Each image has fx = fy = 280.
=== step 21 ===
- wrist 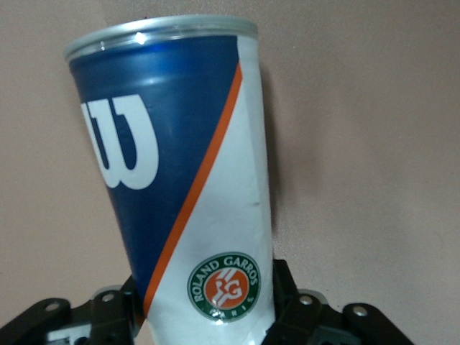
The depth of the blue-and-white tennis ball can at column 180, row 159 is 0.089 meters.
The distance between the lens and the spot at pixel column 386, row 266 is 0.183 meters.
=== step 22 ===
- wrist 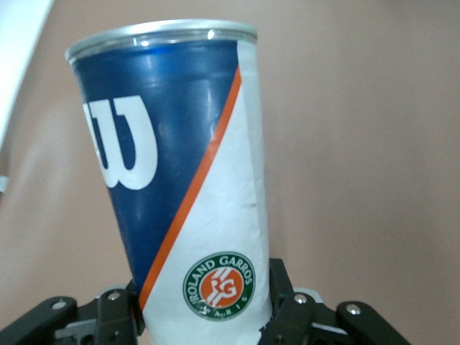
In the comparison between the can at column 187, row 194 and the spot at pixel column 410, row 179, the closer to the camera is the can at column 187, row 194.
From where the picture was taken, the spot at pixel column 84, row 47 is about 0.091 meters away.
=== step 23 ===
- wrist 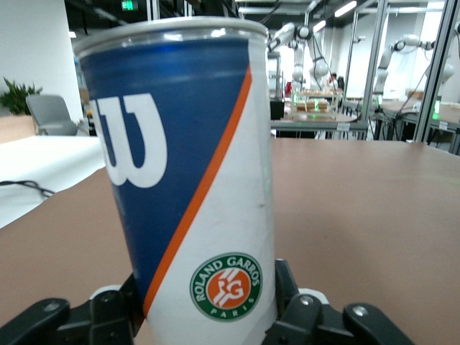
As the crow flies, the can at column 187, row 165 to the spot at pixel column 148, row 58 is 0.035 meters.
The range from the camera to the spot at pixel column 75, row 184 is 0.677 meters.
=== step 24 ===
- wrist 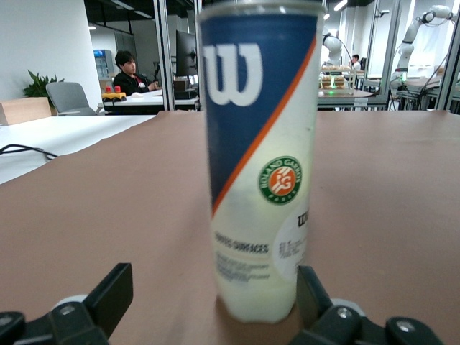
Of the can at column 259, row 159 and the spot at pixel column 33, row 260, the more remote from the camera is the spot at pixel column 33, row 260.
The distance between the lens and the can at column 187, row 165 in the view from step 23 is 0.093 meters.
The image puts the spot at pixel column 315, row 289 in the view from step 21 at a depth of 0.190 meters.
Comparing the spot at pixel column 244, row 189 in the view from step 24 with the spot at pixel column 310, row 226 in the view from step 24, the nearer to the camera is the spot at pixel column 244, row 189 in the view from step 24.
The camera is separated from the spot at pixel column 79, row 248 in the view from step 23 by 0.422 meters.
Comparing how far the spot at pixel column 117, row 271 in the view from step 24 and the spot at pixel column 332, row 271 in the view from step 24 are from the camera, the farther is the spot at pixel column 332, row 271 in the view from step 24.
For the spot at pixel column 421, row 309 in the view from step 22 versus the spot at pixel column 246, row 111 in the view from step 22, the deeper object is the spot at pixel column 421, row 309 in the view from step 22.
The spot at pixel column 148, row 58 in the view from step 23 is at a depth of 0.083 meters.
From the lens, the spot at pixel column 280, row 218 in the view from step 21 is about 0.175 meters away.
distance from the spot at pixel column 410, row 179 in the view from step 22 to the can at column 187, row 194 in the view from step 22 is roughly 0.322 meters
